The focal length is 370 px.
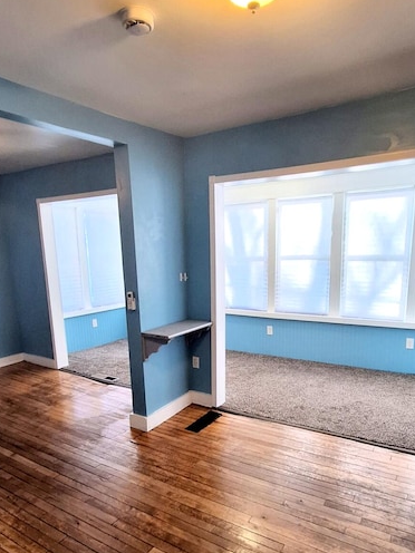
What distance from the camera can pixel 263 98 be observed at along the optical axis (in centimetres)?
271

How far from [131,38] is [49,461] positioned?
2.76 m

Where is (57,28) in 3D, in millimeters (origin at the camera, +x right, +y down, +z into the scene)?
(-659, -1069, 1884)

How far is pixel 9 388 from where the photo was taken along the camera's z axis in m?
4.31

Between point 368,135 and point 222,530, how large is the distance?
2.75m

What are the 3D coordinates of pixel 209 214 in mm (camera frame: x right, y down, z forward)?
(26, -520, 3518)

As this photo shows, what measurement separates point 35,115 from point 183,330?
1.79 meters

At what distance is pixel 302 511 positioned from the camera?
2.01 m

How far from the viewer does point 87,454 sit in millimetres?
2772

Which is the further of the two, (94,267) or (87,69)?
(94,267)

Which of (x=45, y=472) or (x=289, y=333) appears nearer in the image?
(x=45, y=472)

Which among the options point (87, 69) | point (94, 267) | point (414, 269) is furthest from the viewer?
point (94, 267)

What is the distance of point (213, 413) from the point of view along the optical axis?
3.44 meters

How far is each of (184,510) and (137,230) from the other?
211 cm

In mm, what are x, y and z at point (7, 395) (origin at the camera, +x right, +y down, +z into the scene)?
(-2247, 1374, 4098)

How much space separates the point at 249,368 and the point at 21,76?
3779 mm

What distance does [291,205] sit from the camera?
5.26 meters

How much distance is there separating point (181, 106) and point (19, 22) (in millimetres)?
1179

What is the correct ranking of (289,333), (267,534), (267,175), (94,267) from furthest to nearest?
1. (94,267)
2. (289,333)
3. (267,175)
4. (267,534)

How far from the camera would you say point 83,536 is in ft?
6.23

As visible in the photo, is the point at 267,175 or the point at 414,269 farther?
the point at 414,269

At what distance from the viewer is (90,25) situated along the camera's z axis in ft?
6.14

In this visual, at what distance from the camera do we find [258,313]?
5.51 m
